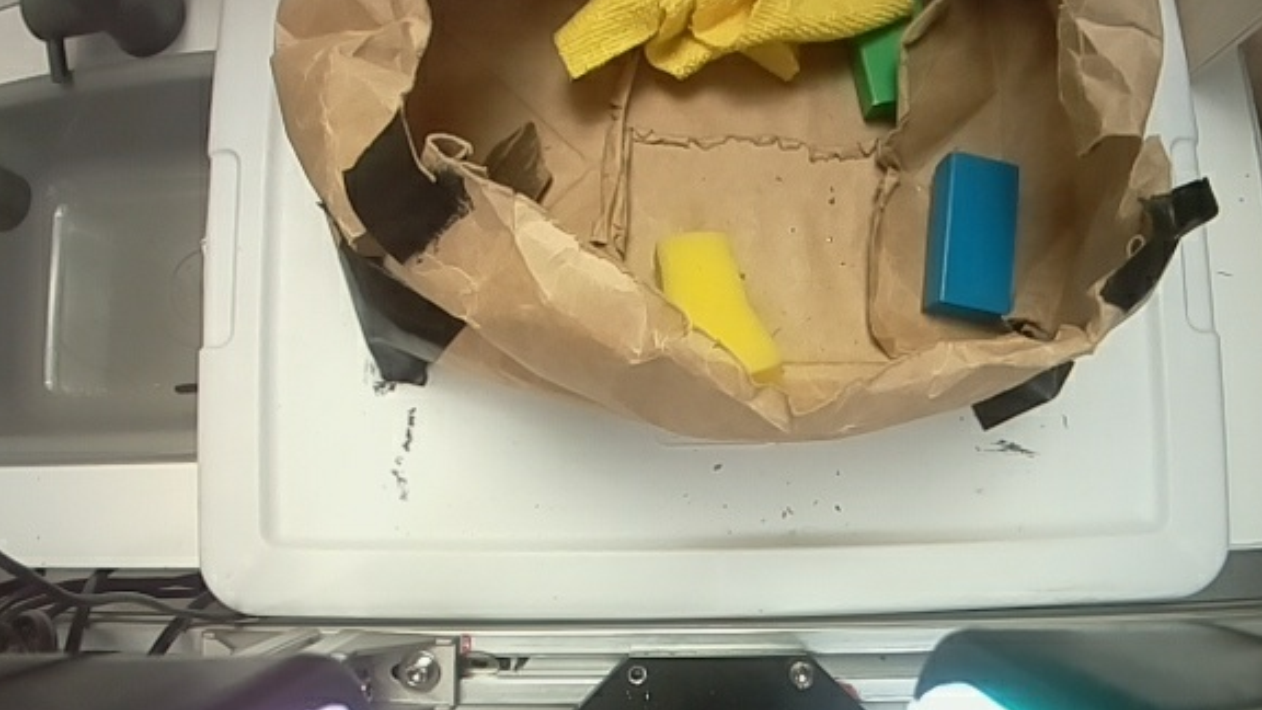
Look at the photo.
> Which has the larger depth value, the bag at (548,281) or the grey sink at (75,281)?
grey sink
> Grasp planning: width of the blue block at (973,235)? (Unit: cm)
3.3
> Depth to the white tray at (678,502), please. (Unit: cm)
28.5
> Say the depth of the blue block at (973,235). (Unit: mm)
272
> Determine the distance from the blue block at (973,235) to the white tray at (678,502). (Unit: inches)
6.0
